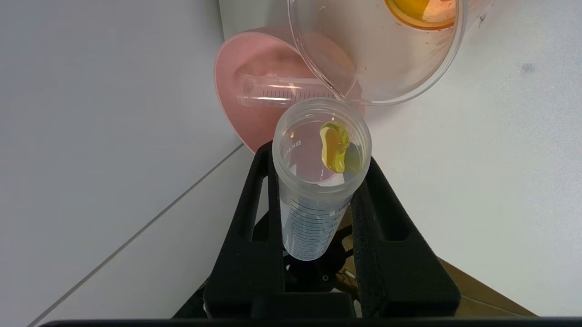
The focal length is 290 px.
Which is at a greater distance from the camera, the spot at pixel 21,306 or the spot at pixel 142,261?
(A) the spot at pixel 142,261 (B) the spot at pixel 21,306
A
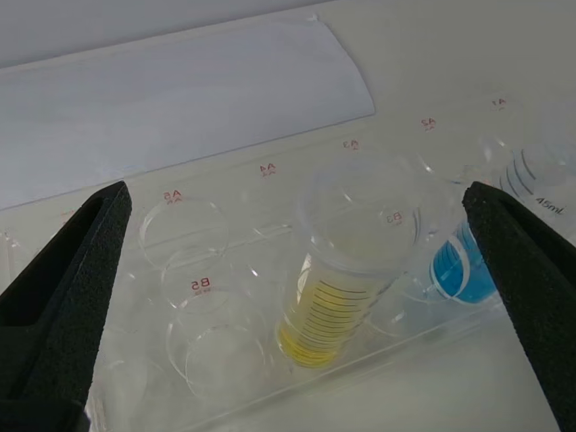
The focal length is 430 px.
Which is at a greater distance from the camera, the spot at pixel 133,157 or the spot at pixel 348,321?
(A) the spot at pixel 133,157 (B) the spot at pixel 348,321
A
